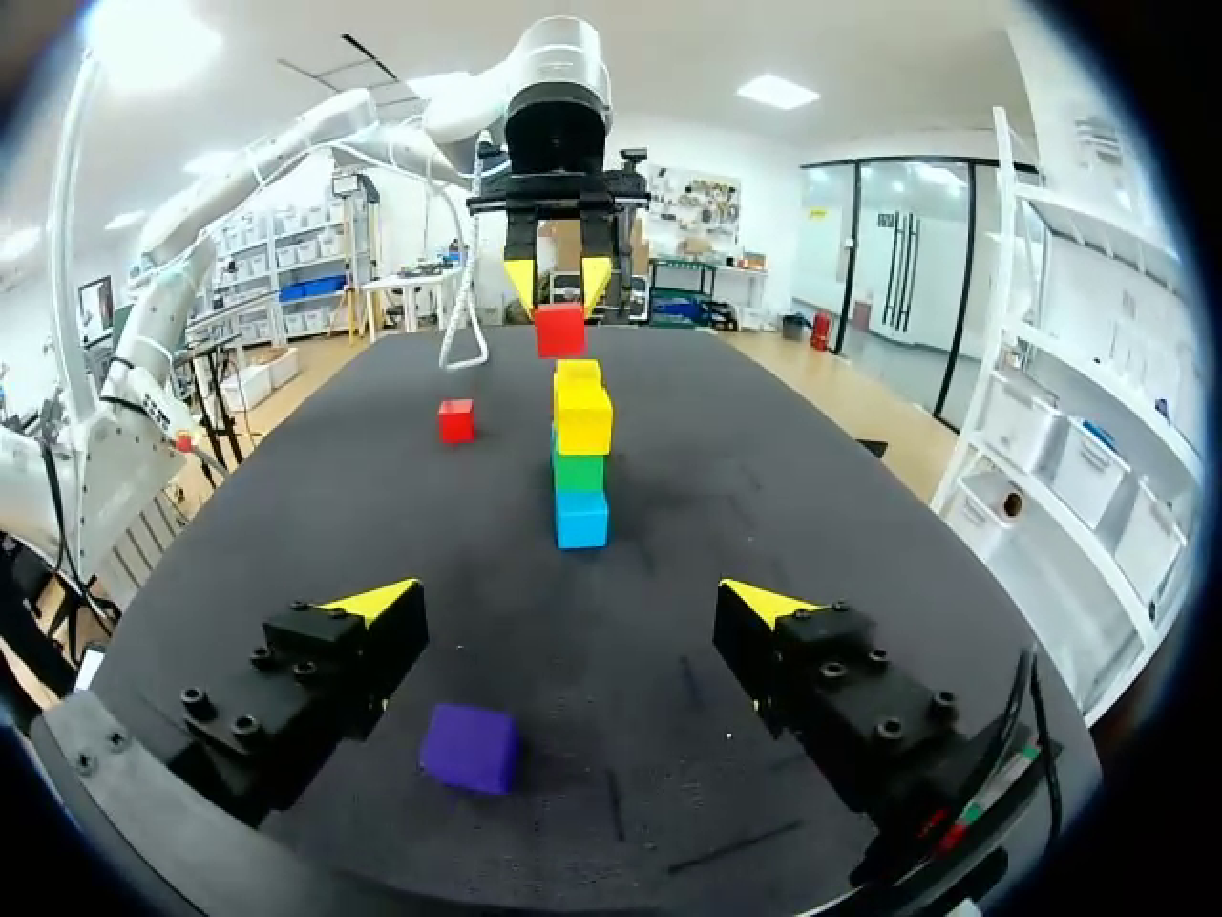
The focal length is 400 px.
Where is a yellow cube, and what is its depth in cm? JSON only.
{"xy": [583, 402], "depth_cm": 22.6}
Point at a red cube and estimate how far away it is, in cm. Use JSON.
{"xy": [558, 323], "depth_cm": 24.3}
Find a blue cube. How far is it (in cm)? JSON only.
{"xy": [583, 516], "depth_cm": 23.7}
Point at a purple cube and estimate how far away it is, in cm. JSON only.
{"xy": [468, 749], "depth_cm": 10.8}
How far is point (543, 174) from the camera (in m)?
0.248
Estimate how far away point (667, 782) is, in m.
0.120
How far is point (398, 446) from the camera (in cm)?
35.2
